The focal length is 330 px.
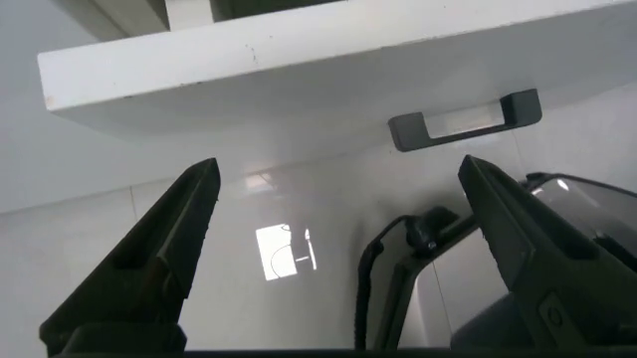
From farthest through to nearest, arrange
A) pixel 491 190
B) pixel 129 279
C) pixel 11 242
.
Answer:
pixel 11 242 > pixel 491 190 > pixel 129 279

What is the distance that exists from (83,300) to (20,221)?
28.32 inches

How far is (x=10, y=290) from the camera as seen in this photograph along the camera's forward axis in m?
0.583

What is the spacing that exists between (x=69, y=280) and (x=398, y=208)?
2.098 feet

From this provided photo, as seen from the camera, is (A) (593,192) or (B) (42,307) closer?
(A) (593,192)

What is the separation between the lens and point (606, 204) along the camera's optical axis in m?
0.428

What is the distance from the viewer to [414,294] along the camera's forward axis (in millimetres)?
414

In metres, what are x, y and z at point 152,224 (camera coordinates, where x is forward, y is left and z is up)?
(0.091, 0.047, -0.011)

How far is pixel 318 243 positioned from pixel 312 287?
0.088 meters

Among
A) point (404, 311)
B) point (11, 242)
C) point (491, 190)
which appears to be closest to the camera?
point (491, 190)

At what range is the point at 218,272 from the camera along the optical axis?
0.622m

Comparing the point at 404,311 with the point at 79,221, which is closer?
the point at 404,311

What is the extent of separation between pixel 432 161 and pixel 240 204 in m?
0.392

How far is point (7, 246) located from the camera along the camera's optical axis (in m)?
0.585

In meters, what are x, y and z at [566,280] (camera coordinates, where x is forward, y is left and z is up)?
(0.073, -0.056, -0.022)

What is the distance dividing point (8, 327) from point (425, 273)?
0.731 meters

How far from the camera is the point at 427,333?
1.344 ft

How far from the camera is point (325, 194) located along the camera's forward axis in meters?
0.644

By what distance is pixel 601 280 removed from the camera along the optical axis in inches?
2.76

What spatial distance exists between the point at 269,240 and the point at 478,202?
54.9 centimetres

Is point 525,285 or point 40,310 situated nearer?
point 525,285

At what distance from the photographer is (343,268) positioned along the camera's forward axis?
63.8 cm

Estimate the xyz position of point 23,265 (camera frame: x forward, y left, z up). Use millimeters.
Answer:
(586, 540, -148)
